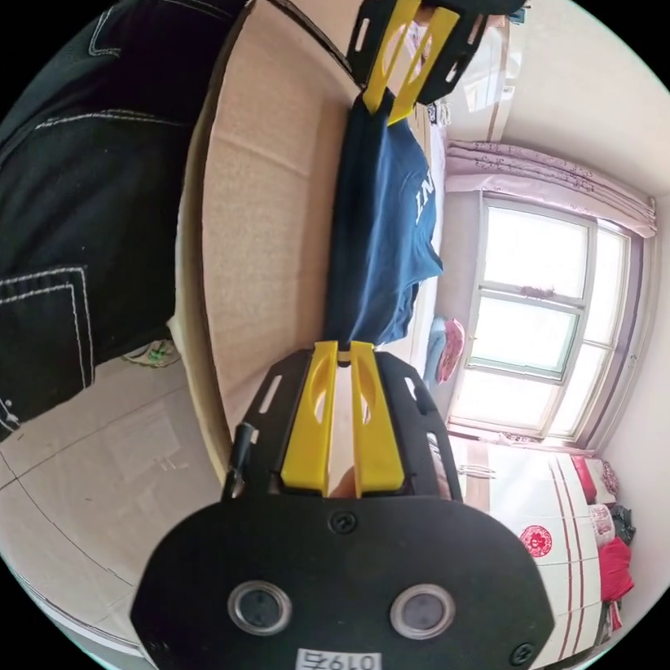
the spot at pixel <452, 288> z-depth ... 296 cm
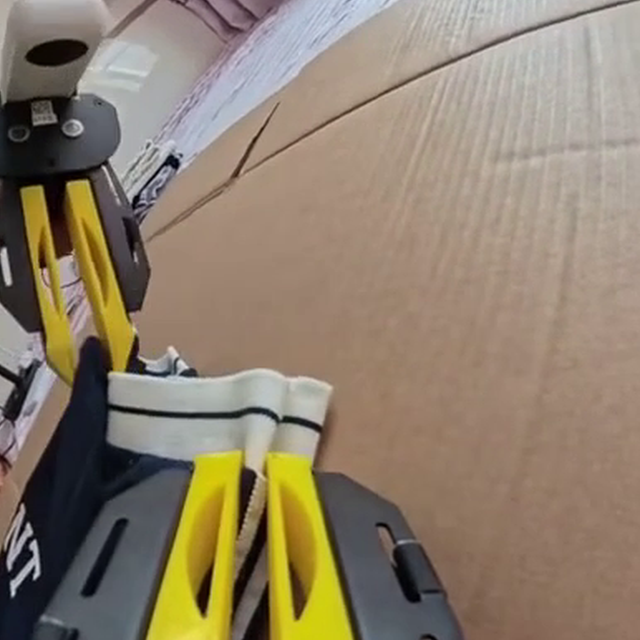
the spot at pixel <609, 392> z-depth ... 17 cm
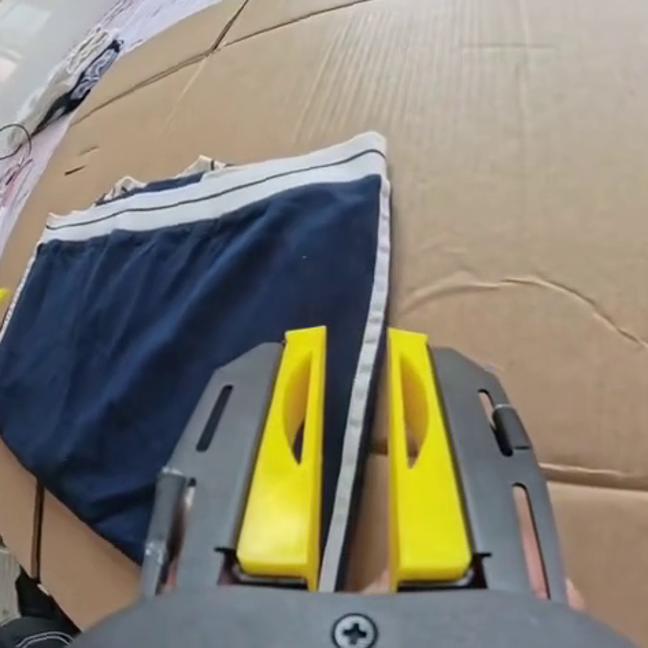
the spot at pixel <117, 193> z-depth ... 55 cm
